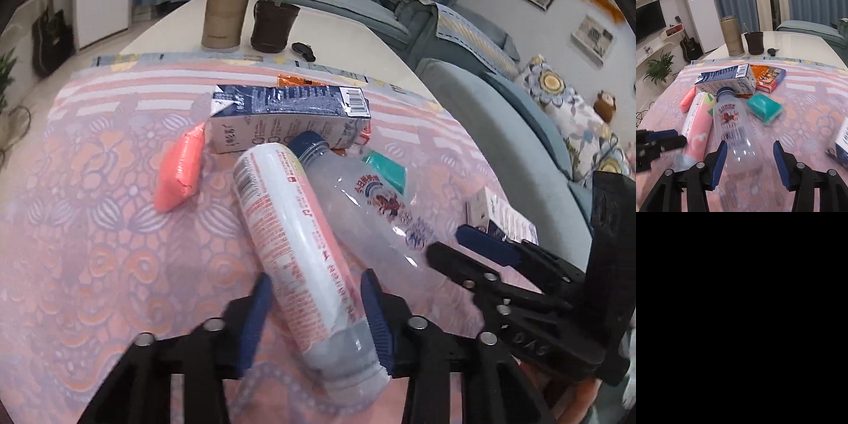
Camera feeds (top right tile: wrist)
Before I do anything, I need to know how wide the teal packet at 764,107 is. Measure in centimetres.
5.6 centimetres, roughly.
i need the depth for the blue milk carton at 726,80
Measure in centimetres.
It's roughly 20.3 centimetres from the lens.
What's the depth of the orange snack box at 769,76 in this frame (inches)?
Looks like 9.9 inches.
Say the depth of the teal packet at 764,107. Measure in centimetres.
Maybe 18.4 centimetres.
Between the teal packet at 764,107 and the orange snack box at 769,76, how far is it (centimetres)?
Looks like 10.7 centimetres.
